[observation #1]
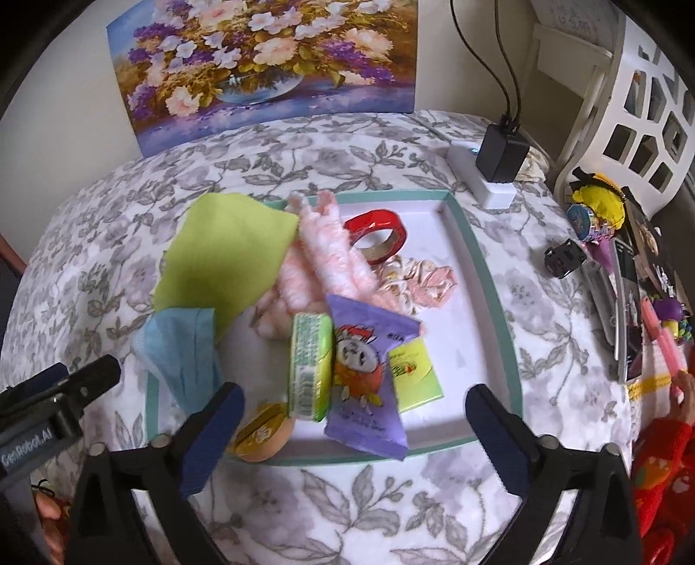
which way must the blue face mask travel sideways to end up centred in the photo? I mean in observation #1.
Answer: Right
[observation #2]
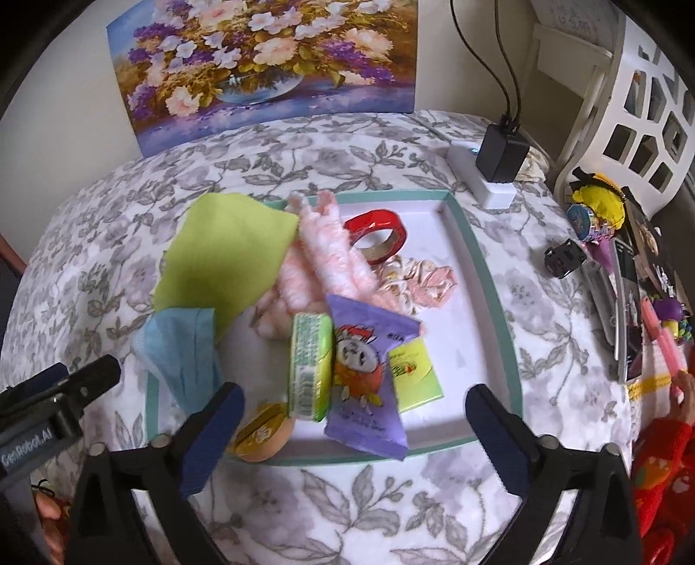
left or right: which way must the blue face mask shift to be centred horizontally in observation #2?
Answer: Right
